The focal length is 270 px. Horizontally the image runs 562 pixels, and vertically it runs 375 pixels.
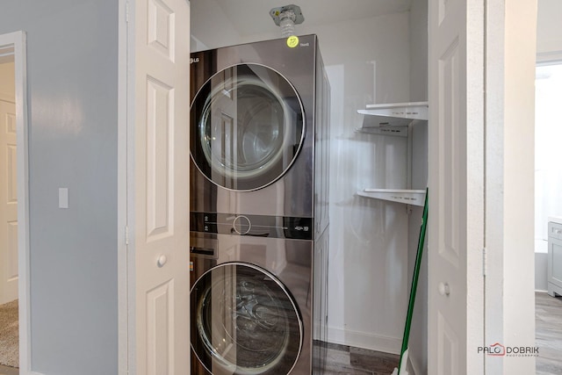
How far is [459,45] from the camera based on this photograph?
0.72 meters

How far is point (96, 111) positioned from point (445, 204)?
1.75 metres

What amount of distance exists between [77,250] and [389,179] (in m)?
2.07

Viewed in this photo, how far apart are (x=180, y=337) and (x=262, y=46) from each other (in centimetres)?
144

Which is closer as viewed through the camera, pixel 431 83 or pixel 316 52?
pixel 431 83

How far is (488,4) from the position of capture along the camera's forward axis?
0.65 meters

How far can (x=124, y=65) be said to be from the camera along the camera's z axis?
96cm

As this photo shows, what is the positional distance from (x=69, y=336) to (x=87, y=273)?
41 cm

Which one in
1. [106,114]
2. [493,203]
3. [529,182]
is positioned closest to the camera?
[493,203]

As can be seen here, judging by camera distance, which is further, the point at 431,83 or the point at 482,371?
the point at 431,83

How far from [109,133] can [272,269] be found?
3.79 ft

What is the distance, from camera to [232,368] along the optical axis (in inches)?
54.3

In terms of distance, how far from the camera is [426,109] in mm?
1327

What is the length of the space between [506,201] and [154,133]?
1.23 meters

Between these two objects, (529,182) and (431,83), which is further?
(431,83)

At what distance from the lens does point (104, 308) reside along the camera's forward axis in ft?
4.92

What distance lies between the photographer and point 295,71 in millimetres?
1248

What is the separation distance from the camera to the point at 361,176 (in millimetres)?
2041

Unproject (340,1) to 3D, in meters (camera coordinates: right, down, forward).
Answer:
(0.41, -1.28, 1.83)

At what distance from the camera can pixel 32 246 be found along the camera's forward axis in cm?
161

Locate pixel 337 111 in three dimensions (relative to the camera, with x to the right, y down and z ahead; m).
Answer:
(0.44, -0.60, 2.08)

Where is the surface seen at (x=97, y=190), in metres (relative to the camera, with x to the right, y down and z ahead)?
(-1.03, 0.01, 1.50)

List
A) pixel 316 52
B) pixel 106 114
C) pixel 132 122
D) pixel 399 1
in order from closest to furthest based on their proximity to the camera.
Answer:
pixel 132 122 < pixel 316 52 < pixel 106 114 < pixel 399 1
